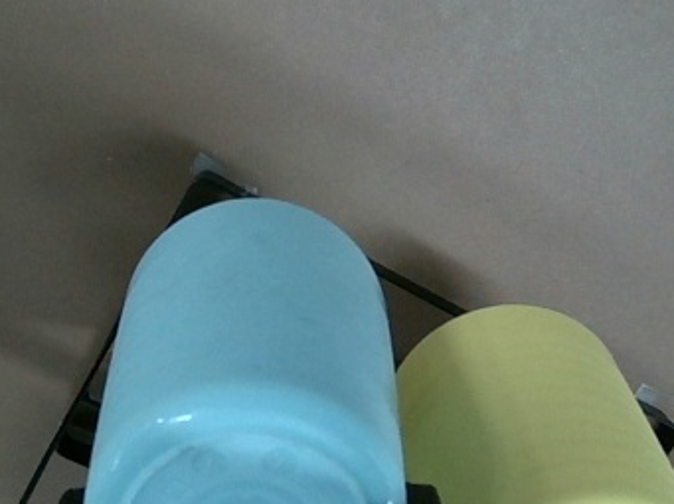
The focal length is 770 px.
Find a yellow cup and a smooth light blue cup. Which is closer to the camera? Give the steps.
Yellow cup: pixel (528, 431), depth ≈ 18.6 cm
Smooth light blue cup: pixel (244, 501), depth ≈ 13.9 cm
Compare the depths: 13.9 < 18.6
Closer: smooth light blue cup
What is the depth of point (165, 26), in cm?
28.0
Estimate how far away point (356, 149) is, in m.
0.295
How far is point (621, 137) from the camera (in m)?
0.297
